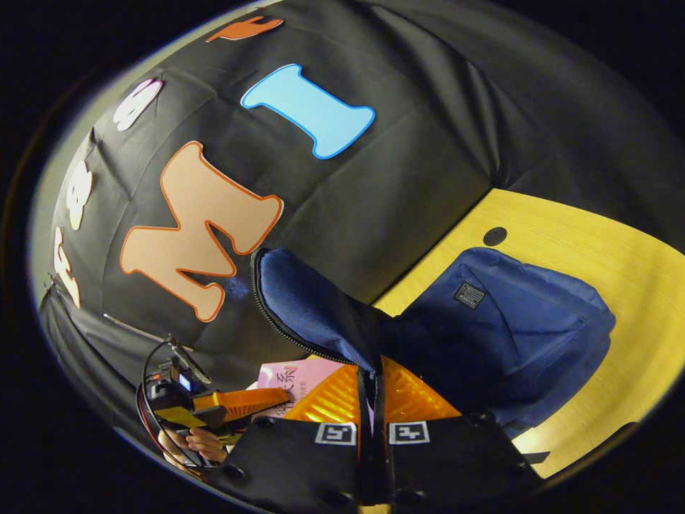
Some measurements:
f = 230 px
Question: Does the gap between the lens and point (232, 280) exceed 28 cm?
Answer: yes

Question: Looking at this photo, what's the depth of point (215, 344) in centimetres?
Answer: It's about 51.6 cm away.

Question: How far away does point (470, 104) sit from the point where this was shot in centimetres?
Answer: Depth: 33.8 cm.

Question: Say the depth of point (267, 235). I need it in centimetres.
Answer: It's roughly 43.6 cm from the lens.

Question: what depth is point (212, 179) at
I need it in centimetres.
Answer: That's 37.9 cm.

Question: At what distance from the camera does point (266, 172) appear in centimetres?
Answer: Roughly 39.7 cm from the viewpoint.

Question: What is the direct line distance between point (470, 104) and point (232, 280) in centimetres?
Answer: Just about 68.8 cm.

Question: Tell me how far into the scene point (437, 147) sits, measured from the camera. I need it in centimetres.
Answer: Roughly 40.4 cm from the viewpoint.

